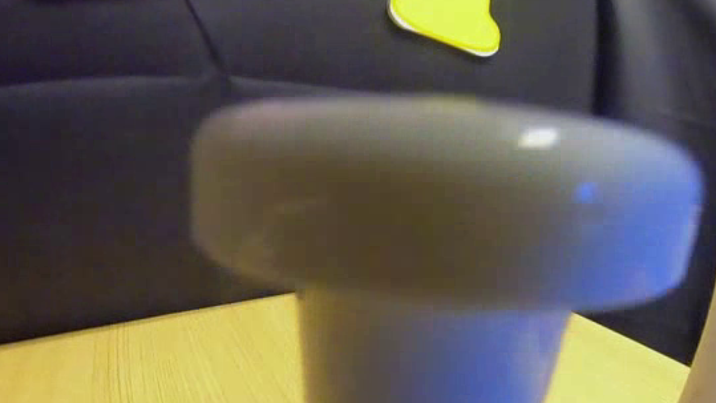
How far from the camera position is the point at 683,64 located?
53.6cm

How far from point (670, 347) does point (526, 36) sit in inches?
23.49

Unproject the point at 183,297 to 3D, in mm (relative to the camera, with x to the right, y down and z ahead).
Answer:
(-155, 88, 346)

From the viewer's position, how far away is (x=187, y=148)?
1.034 feet

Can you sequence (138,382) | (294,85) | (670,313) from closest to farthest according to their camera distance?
(138,382) → (294,85) → (670,313)

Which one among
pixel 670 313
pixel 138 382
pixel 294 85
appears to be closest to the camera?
pixel 138 382

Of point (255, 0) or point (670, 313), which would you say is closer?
point (255, 0)

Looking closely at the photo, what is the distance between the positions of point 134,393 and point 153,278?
4.42 inches

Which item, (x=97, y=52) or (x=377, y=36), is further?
(x=377, y=36)

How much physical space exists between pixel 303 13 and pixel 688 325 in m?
0.728

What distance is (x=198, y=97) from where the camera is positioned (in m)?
0.308

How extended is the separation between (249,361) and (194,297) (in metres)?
0.093

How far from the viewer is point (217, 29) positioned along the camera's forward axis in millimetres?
302

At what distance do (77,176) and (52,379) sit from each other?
0.575 ft

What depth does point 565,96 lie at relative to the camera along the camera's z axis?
574 mm

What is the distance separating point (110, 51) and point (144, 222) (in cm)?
15.8

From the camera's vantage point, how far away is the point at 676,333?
1.730 feet

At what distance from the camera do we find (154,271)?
0.323 meters

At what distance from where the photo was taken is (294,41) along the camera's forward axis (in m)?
0.340

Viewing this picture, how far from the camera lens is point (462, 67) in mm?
452

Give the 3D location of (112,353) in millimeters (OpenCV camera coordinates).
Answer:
(-206, 125, 287)

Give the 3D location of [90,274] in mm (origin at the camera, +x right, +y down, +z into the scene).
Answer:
(-216, 52, 292)
